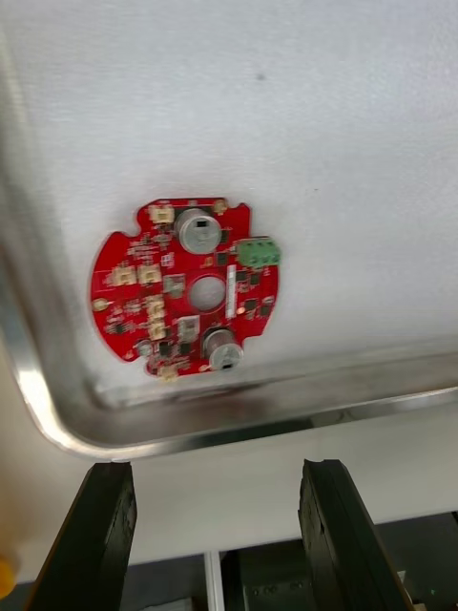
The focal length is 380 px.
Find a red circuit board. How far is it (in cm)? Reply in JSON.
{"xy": [140, 296], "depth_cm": 17.1}
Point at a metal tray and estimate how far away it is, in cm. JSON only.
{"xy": [360, 196], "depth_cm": 17.9}
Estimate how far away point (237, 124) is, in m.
0.160
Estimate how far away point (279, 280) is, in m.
0.189
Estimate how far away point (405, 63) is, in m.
0.157
